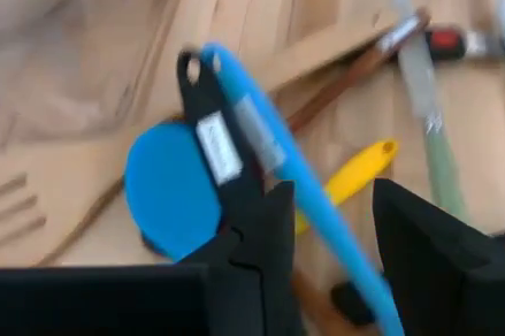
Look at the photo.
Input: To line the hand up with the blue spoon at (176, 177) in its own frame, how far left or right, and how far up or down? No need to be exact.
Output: 7cm to the left, 3cm down
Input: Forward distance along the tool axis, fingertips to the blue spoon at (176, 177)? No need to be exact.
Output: 7cm
